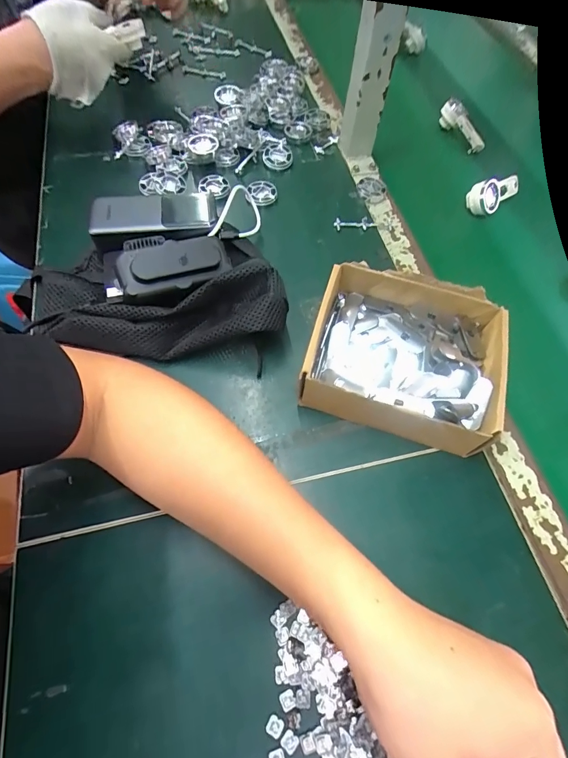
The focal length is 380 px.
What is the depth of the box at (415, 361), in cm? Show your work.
Edges: (312, 329), (507, 387)
Physical size ~ 19.1 cm
Apparent size = sqrt((507 - 312)**2 + (387 - 329)**2) = 203 px
Depth = focal length * physical size / apparent size = 380 * 19.1 / 203 = 35.8 cm
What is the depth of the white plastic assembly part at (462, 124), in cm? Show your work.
Edges: (448, 99), (478, 153)
Physical size ~ 9.5 cm
Apparent size = sqrt((478 - 448)**2 + (153 - 99)**2) = 62 px
Depth = focal length * physical size / apparent size = 380 * 9.5 / 62 = 58.2 cm
